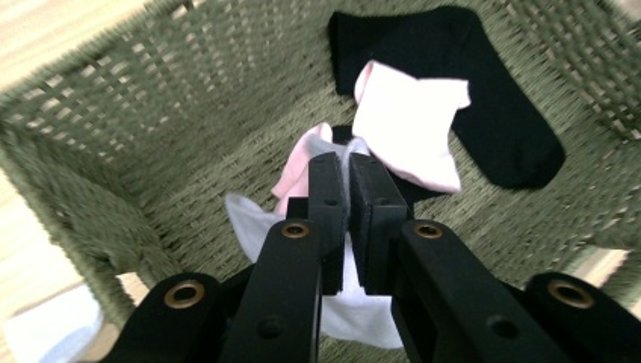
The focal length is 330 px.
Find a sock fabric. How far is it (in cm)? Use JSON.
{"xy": [433, 44], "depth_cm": 28.9}
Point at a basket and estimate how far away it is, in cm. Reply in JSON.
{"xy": [156, 124], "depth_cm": 24.1}
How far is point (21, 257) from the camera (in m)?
0.243
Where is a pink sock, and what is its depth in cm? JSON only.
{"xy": [408, 106], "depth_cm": 26.8}
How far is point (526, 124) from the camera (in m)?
0.289
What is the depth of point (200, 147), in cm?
26.4
